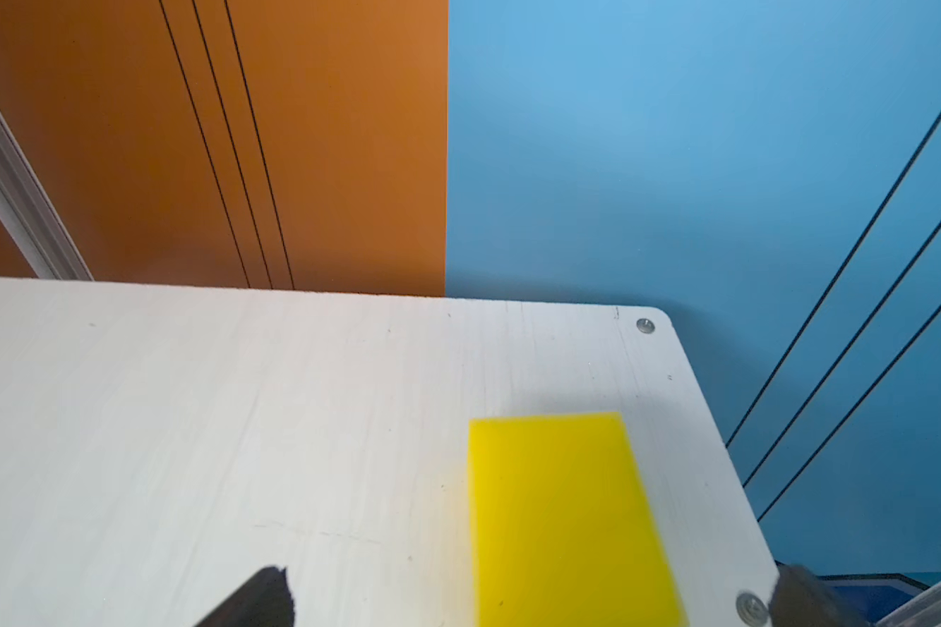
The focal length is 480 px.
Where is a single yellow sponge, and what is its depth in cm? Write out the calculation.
Location: (566, 541)
Endpoints: (471, 552), (660, 541)
Size in pixels = √((660 - 471)² + (552 - 541)²) = 189 px
Physical size ≈ 6.9 cm
Depth = focal length · physical size / size in pixels = 480 · 6.9 / 189 = 17.5 cm
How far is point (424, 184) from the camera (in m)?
0.425
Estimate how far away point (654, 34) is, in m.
0.300
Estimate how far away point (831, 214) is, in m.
0.327
